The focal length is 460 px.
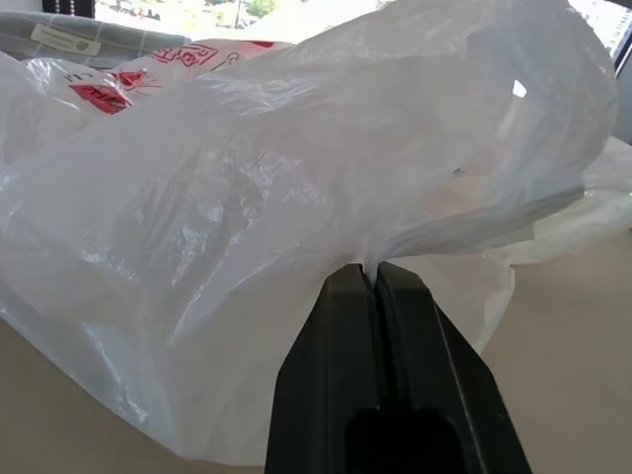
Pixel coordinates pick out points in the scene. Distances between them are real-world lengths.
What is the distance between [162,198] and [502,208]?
7.9 cm

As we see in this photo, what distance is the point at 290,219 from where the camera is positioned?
10.8 centimetres

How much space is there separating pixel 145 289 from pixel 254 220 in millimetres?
32

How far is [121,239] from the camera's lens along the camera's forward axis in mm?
116

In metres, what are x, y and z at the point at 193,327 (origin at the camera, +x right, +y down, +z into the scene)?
(-0.029, 0.021, 0.109)

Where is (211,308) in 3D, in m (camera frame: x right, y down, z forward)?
(-0.024, 0.017, 0.107)

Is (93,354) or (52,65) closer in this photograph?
(93,354)

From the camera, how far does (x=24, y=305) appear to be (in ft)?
0.445

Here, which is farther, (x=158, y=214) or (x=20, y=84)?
(x=20, y=84)

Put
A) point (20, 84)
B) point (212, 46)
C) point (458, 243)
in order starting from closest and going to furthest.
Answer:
point (458, 243), point (20, 84), point (212, 46)

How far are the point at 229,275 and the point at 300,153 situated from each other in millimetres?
36

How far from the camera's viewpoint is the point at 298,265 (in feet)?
0.338

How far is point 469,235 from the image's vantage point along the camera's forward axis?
95 mm

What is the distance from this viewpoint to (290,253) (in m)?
0.105

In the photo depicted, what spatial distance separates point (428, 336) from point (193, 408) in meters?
0.073

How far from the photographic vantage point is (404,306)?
0.242 feet

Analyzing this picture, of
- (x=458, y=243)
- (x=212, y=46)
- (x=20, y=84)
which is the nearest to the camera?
(x=458, y=243)

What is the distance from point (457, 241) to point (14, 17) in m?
0.433

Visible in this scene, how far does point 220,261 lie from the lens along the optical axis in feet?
0.360

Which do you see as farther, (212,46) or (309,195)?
(212,46)

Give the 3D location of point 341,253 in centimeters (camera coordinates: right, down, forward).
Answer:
(0.6, 0.4, 10.1)

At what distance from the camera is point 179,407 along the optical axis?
116mm

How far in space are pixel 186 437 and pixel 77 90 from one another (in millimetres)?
151
